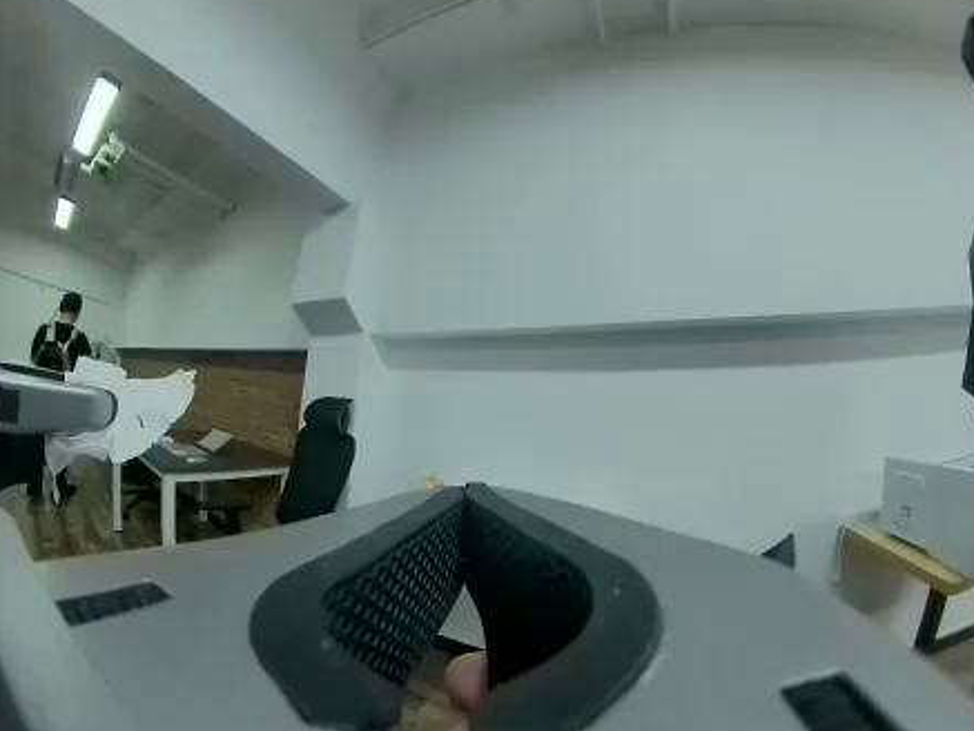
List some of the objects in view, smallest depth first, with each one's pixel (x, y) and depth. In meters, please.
1. black office chair: [324, 449], 1.323 m
2. white desk: [237, 460], 1.592 m

